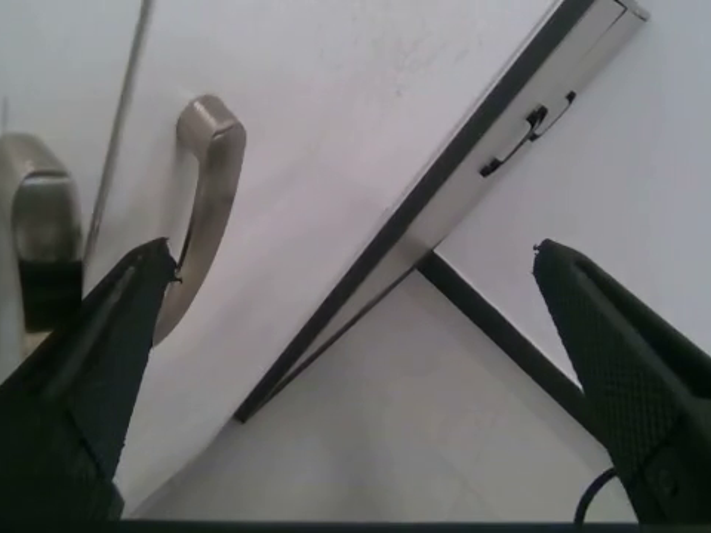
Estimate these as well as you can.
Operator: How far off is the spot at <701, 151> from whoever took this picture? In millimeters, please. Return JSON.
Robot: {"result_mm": 918}
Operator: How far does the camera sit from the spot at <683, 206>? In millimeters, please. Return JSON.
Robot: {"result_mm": 960}
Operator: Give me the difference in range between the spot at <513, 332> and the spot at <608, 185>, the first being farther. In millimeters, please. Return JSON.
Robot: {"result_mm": 232}
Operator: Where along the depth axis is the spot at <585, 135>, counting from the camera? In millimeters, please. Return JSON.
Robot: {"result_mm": 992}
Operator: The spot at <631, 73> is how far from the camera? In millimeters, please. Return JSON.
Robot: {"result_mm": 928}
